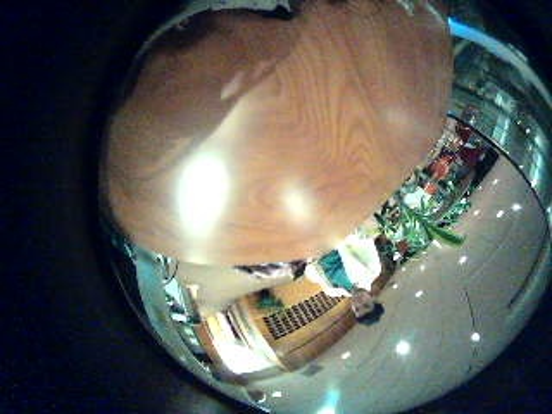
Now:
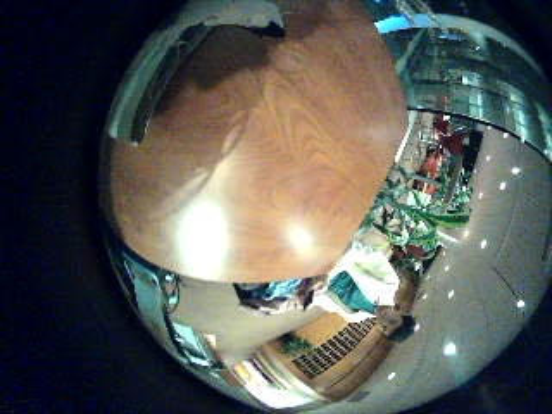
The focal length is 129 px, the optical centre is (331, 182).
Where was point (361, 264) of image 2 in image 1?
[352, 247]
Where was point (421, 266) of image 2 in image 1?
[401, 257]
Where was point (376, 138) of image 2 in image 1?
[412, 148]
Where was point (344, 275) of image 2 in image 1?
[334, 252]
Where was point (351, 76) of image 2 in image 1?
[418, 84]
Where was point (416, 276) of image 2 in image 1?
[393, 265]
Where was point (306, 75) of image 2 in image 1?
[381, 73]
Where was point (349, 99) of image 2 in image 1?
[408, 109]
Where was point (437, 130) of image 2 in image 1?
[458, 136]
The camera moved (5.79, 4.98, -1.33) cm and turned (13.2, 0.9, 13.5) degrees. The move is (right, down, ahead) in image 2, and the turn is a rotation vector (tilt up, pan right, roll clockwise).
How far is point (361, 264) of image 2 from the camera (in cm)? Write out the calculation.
In image 1: (352, 247)
Lens distortion: too large to triangulate
Depth ≈ 68.4 cm
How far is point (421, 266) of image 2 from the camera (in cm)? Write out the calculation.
In image 1: (401, 257)
Lens distortion: too large to triangulate
Depth ≈ 423.4 cm
